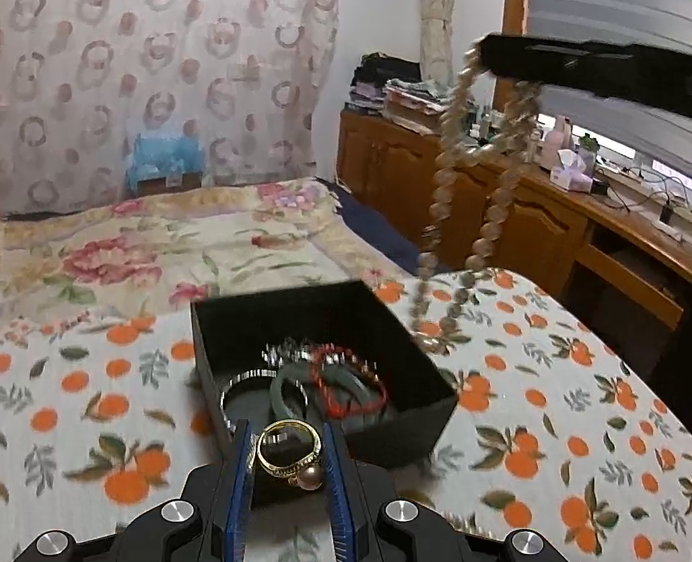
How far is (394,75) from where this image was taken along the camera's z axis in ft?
6.511

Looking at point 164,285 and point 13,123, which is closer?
point 164,285

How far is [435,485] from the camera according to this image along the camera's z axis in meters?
0.228

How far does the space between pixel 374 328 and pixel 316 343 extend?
0.047 metres

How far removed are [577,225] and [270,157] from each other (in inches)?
60.14

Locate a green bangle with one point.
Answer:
(290, 393)

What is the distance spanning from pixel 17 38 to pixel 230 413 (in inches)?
79.69

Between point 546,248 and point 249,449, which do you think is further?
point 546,248

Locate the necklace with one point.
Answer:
(452, 174)

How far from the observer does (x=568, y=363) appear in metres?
0.359

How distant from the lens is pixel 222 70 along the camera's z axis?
1.802 metres

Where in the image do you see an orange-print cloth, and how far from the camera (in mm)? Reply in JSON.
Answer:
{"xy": [21, 430], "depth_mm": 196}

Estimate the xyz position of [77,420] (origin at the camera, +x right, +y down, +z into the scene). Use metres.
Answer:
(-0.173, 0.088, 0.217)

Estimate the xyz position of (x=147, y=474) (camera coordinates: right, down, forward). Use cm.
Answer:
(-11.3, 11.0, 19.9)

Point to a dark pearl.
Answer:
[290,456]

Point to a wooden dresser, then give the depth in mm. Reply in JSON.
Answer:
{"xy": [526, 221], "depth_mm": 1372}

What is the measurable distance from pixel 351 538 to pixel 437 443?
0.601 ft

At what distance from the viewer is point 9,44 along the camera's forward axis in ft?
3.791

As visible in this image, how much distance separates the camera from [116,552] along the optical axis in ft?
0.189

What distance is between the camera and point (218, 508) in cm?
7.5

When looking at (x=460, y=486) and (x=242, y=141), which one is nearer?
(x=460, y=486)

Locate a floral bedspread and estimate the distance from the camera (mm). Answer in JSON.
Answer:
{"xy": [128, 262], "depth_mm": 944}

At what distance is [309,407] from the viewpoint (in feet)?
0.838
